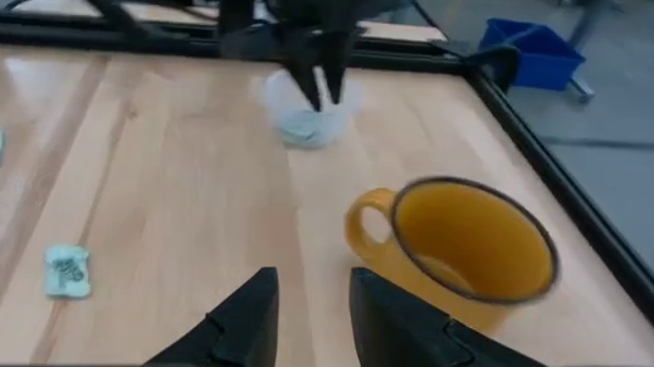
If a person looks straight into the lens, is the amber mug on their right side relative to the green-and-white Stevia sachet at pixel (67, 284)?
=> no
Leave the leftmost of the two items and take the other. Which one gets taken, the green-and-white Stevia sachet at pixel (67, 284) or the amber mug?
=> the amber mug
